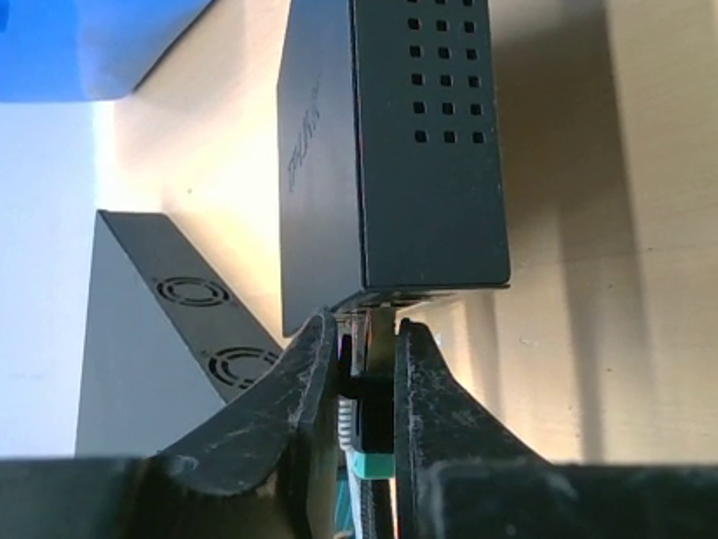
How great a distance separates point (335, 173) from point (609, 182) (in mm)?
76

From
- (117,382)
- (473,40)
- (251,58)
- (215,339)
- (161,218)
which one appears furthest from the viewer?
(161,218)

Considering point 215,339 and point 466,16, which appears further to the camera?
point 215,339

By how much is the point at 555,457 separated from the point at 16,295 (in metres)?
0.54

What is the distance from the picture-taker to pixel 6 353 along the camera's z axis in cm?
59.3

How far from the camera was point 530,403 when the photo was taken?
0.631 feet

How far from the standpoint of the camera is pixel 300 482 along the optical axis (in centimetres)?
8.3

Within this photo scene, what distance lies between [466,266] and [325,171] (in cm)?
4.5

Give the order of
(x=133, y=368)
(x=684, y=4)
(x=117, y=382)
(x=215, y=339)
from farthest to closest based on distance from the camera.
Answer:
(x=117, y=382) > (x=133, y=368) > (x=215, y=339) > (x=684, y=4)

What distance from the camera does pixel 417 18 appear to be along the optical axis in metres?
0.12

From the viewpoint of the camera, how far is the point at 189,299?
0.35 metres

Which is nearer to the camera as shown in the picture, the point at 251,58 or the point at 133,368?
the point at 251,58

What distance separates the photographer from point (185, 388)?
30.9 cm

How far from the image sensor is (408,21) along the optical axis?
11.8 cm

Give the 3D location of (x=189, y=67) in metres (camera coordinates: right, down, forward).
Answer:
(-0.106, -0.126, 0.429)

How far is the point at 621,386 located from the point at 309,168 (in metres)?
0.09

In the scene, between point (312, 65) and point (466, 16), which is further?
point (312, 65)

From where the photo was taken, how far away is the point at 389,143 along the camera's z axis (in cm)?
11.4

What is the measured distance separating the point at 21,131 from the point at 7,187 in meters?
0.05

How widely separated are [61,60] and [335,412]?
379 mm

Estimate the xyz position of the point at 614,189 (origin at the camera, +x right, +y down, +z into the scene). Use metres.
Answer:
(0.064, -0.020, 0.166)

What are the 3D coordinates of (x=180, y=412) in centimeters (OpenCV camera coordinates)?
(-8.0, 6.4, 31.4)

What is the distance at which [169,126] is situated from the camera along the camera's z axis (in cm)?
46.5
